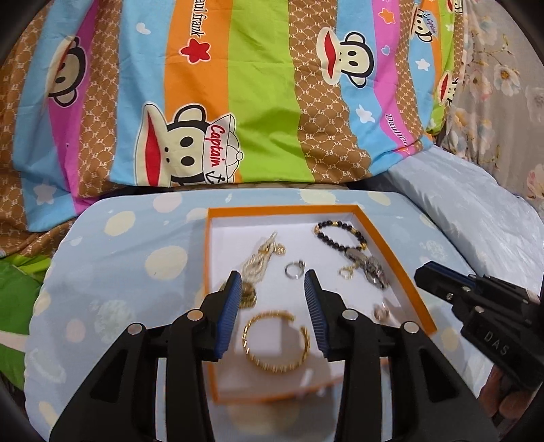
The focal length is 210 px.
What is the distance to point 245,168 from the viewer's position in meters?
0.396

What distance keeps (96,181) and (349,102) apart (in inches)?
23.96

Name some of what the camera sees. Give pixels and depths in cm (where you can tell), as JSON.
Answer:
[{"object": "gold bangle", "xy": [275, 340]}, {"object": "striped cartoon-monkey blanket", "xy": [265, 102], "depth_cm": 37.5}, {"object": "silver ring", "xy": [294, 270]}, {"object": "orange-rimmed white tray", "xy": [282, 211], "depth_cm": 26.7}]

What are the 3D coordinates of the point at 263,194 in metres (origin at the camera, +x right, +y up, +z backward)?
(-0.013, 0.041, -0.324)

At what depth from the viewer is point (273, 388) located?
0.127 m

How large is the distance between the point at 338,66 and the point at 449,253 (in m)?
0.511

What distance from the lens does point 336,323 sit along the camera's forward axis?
0.244ft

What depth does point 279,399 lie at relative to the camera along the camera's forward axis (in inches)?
4.68

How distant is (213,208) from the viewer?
24.5 cm

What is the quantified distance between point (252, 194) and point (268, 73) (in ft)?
0.914

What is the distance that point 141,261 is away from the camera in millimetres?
202

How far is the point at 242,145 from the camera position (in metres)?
0.399

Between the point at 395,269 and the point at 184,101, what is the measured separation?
0.433 m

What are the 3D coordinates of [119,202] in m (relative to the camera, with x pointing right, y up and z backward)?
(-0.250, 0.030, -0.277)

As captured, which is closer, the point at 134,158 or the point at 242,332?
the point at 242,332

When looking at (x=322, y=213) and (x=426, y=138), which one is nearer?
(x=322, y=213)

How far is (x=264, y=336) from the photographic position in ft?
0.536

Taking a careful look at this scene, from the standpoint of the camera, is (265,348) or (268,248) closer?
(265,348)
